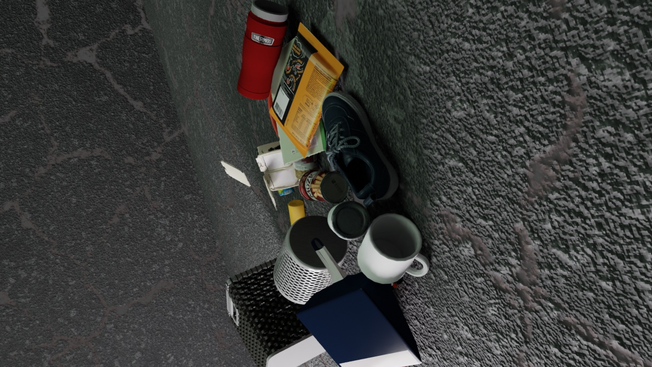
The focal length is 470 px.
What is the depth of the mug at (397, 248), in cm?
80.6
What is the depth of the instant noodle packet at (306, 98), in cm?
95.0
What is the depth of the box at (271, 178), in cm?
113.8
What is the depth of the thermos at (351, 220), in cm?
88.1
